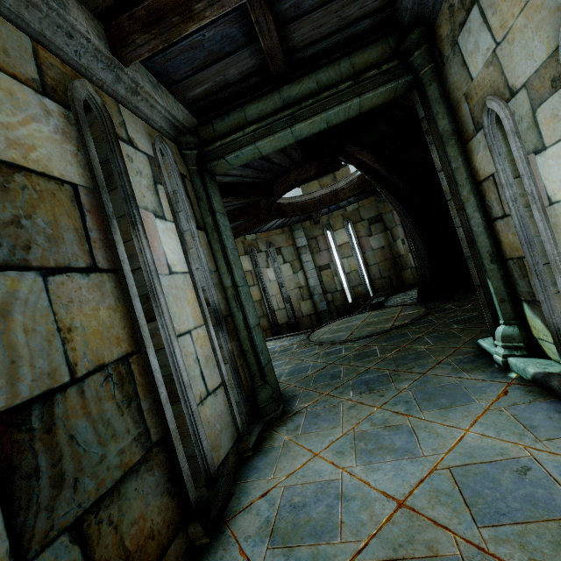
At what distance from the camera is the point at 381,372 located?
13.6 ft

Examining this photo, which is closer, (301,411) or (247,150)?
(301,411)

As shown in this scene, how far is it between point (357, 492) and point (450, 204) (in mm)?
3288

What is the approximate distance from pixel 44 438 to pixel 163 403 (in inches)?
31.0

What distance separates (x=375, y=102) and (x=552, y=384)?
369cm

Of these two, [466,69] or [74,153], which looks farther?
[466,69]

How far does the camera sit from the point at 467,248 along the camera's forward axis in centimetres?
347

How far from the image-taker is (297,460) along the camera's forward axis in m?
2.68

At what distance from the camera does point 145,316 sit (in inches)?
93.2

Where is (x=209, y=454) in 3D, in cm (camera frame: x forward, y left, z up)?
(238, 61, -148)

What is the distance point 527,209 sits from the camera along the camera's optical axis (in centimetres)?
252

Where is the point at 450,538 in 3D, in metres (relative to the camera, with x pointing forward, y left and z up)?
(1.57, -0.95, -1.44)

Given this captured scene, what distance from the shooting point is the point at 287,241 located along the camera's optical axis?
40.6 feet

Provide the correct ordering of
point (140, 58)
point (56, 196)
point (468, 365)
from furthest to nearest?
point (468, 365) → point (140, 58) → point (56, 196)

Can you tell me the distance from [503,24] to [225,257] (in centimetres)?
349

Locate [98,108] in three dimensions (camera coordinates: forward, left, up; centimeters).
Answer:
(241, 156, 148)

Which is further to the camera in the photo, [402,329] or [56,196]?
[402,329]

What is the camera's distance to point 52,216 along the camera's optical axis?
1729 mm

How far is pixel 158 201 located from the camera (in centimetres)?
289

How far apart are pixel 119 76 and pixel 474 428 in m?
4.54

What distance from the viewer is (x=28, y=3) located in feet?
6.38

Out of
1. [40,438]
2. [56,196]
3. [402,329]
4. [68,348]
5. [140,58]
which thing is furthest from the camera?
[402,329]

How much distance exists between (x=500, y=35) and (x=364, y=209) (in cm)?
985
